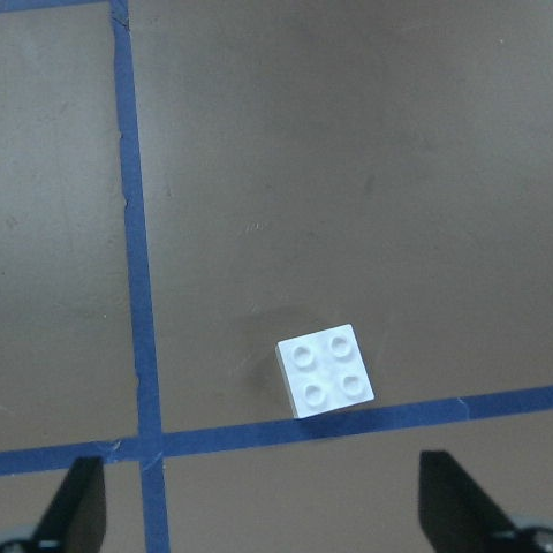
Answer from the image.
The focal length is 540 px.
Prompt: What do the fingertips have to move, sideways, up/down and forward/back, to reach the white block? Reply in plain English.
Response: 3.1 cm to the right, 1.1 cm up and 5.9 cm forward from the fingertips.

